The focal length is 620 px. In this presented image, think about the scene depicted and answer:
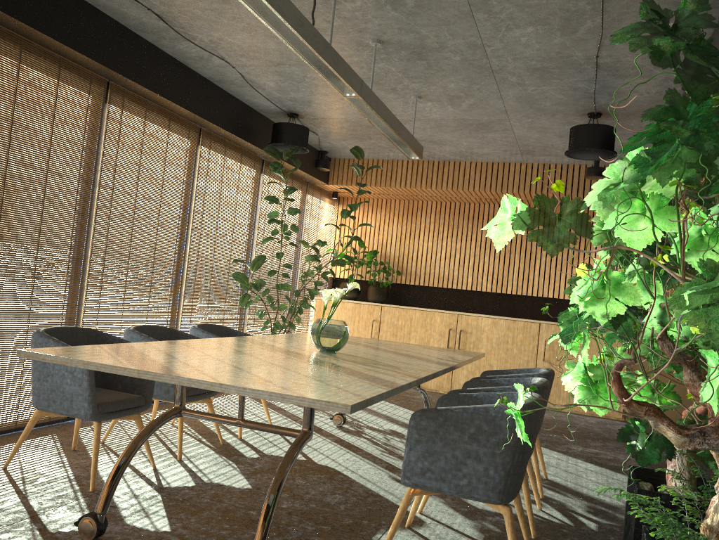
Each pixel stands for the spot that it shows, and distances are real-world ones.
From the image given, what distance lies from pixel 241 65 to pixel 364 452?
386cm

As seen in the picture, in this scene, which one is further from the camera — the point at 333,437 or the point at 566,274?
the point at 566,274

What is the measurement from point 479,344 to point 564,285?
5.38 ft

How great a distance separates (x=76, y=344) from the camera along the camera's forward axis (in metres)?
4.48

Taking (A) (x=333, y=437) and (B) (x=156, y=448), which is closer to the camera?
(B) (x=156, y=448)

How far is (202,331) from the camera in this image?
5.77m

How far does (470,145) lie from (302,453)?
479cm

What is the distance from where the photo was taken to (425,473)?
3.18 meters

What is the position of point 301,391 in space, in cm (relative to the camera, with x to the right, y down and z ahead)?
(-26, 54, 275)

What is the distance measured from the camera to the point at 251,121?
297 inches

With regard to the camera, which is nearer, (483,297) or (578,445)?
(578,445)

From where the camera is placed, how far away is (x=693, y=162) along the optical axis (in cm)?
84

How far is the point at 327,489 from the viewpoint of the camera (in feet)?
14.4

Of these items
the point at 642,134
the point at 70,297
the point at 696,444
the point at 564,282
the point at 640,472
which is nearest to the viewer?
the point at 642,134

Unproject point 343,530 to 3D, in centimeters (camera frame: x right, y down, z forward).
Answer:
(-9, 152, 365)

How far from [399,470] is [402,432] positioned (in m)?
1.43

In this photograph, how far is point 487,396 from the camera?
367 centimetres

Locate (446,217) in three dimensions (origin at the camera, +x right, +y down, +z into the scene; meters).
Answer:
(1.45, -0.87, 10.39)

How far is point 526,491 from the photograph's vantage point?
3.93 m

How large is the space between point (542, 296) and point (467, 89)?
480cm

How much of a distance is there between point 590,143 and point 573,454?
3.13 metres

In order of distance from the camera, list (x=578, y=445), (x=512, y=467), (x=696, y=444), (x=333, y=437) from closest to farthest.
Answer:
(x=696, y=444) → (x=512, y=467) → (x=333, y=437) → (x=578, y=445)

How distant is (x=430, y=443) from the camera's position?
317cm
